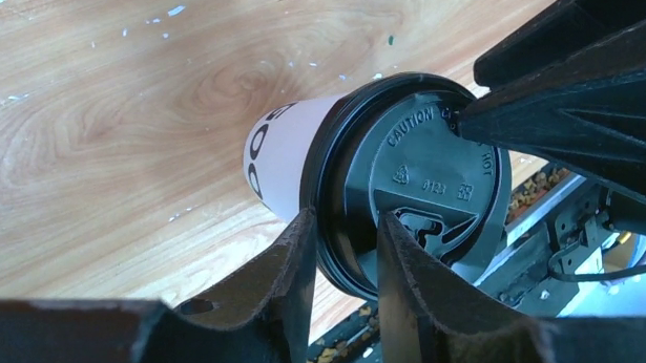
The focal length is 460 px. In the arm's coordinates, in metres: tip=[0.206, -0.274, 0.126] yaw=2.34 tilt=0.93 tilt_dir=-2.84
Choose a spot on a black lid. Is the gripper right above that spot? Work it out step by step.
Black lid: at (390, 163)
Where the gripper would land: (346, 220)
Error right in the image ≈ 0.015 m
Error up in the image ≈ 0.019 m
Image right, in the arm's axes = (cos(yaw), sin(yaw)) = (cos(2.34), sin(2.34)) = (-0.696, 0.718)
Image up, in the arm's axes = (-sin(yaw), cos(yaw)) = (-0.718, -0.696)
Move = error right × image right + error up × image up = 0.015 × (-0.696, 0.718) + 0.019 × (-0.718, -0.696) = (-0.024, -0.002) m
Goal = tip + move = (0.206, -0.274) + (-0.024, -0.002) = (0.182, -0.276) m
Distance to move = √((-0.024)² + (-0.002)²) = 0.024 m
Lined up (within 0.02 m)? 0.024 ≥ 0.02, so no
